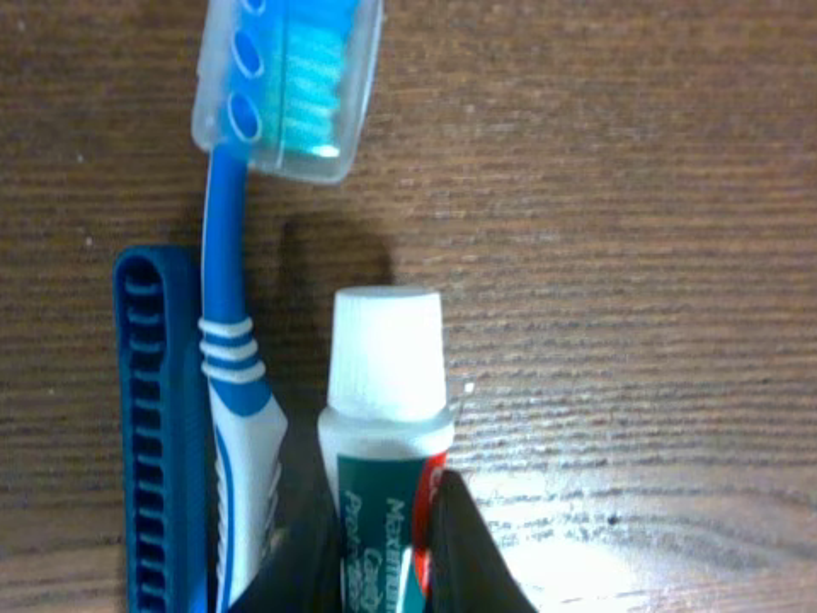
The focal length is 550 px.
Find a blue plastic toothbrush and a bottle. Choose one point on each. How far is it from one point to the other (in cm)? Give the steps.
Blue plastic toothbrush: at (286, 67), depth ≈ 7.5 cm
Bottle: at (385, 419), depth ≈ 7.6 cm
Difference across the image ≈ 5.0 cm
Depth difference = 7.6 - 7.5 = 0.1 cm
Total distance = sqrt(difference across the image^2 + depth difference^2) = sqrt(5.0^2 + 0.1^2) = 5.0 cm
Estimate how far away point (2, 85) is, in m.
0.084
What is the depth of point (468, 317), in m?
0.100
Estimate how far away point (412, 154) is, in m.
0.094
